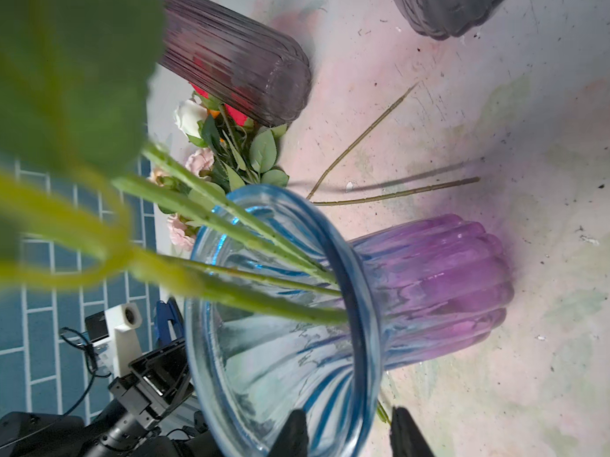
Relative to the camera, the point at (284, 1) sits at a depth of 44.4 cm.
Weighing the point at (51, 377) against the point at (125, 288) for camera distance, the nearer is the point at (51, 377).
Straight-line distance, the point at (482, 101) to the point at (108, 418): 48.8 cm.
The distance from the point at (459, 454) to the point at (590, 217) is 22.5 cm.
The distance separating the point at (284, 1) and the point at (125, 288) is roughly 64.4 cm.
